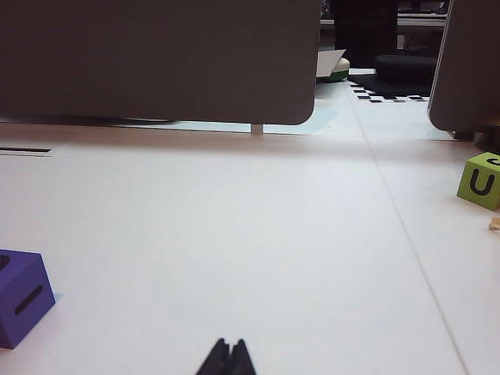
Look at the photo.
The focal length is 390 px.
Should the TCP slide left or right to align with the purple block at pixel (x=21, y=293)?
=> Left.
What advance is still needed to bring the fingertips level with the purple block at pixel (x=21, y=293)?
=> 14.4 cm.
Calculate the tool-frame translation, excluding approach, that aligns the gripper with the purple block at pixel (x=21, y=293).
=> Left by 17.6 cm, down by 12.4 cm.
